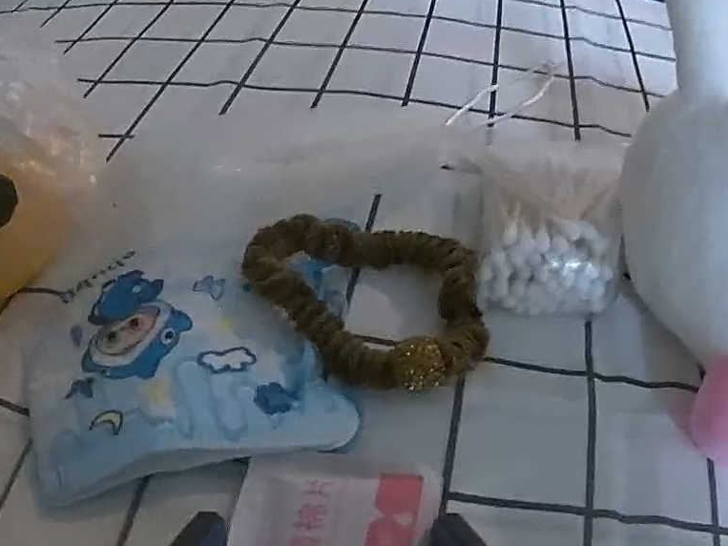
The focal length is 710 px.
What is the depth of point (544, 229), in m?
0.209
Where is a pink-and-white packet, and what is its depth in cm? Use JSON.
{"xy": [328, 534], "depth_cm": 16.7}
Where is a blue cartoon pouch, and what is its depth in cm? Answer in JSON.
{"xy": [158, 366], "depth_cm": 19.5}
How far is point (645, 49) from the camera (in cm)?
34.8
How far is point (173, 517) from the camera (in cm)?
17.7
